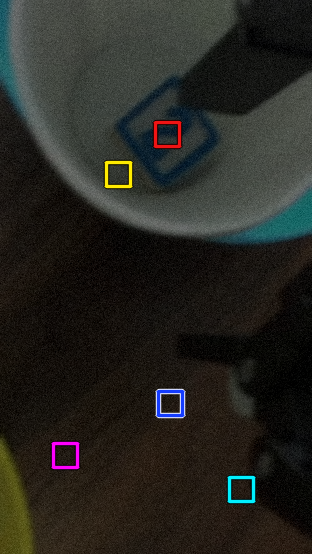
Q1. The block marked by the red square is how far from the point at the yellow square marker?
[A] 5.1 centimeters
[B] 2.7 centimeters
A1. [B]

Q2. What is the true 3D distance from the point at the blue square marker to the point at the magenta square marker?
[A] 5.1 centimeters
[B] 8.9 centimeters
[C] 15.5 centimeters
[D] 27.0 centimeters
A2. [A]

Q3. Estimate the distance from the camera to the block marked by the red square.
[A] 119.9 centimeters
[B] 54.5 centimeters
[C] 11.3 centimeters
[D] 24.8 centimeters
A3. [D]

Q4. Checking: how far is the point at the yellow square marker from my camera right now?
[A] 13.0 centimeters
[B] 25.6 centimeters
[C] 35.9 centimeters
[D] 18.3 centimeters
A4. [B]

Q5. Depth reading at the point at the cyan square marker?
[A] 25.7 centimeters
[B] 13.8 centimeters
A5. [A]

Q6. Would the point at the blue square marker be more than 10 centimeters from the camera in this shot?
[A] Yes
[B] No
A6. [A]

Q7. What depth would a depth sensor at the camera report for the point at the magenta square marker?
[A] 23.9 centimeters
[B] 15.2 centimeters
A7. [A]

